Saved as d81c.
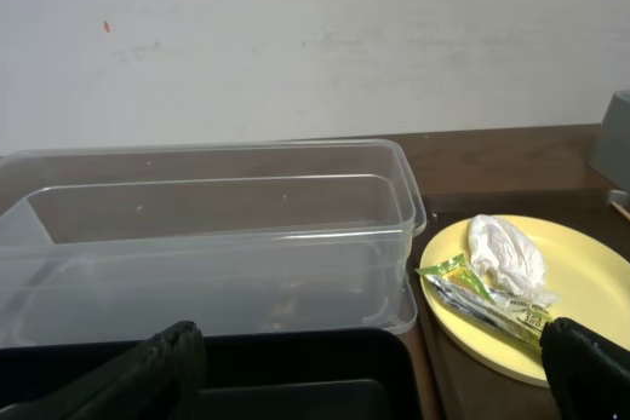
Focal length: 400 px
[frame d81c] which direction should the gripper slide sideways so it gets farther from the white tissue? Left
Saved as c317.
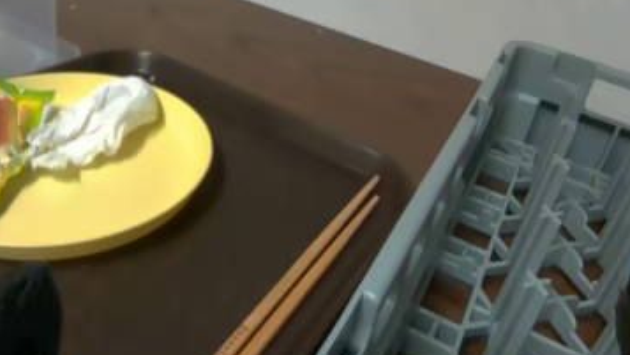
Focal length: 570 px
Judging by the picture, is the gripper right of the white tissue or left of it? Right
